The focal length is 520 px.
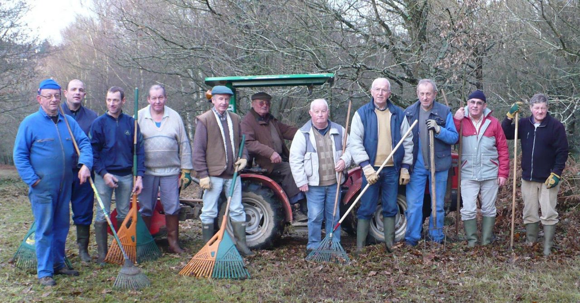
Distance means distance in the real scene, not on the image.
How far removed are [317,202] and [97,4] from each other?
433 inches

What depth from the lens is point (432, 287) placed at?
464cm

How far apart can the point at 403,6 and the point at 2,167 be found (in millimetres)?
19165

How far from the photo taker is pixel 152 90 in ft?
18.9

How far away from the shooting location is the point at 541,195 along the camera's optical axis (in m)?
5.76

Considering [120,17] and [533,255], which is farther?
[120,17]

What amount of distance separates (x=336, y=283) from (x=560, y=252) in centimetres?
264

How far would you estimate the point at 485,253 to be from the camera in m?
5.59

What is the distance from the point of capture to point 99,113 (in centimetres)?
2261

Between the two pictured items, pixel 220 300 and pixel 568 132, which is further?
pixel 568 132

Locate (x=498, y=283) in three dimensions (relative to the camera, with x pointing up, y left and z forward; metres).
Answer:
(-1.17, -1.85, 4.62)

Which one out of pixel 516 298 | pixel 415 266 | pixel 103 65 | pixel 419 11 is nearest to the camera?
pixel 516 298

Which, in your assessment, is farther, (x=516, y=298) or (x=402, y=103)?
(x=402, y=103)

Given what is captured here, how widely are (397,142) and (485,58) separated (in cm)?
469

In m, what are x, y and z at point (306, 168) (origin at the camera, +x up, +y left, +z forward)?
(-0.19, -0.18, 5.71)

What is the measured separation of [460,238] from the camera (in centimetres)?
638

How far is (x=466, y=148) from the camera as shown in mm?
5910

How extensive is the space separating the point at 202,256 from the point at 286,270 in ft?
2.76

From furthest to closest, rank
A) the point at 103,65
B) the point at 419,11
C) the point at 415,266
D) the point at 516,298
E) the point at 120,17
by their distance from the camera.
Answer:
the point at 103,65, the point at 120,17, the point at 419,11, the point at 415,266, the point at 516,298

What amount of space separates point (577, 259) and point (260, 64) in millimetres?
6897

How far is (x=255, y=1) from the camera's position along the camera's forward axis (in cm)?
1062

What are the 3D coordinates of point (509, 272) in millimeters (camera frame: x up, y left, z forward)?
(-1139, -2067, 4934)

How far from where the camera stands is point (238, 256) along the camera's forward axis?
5.12 metres
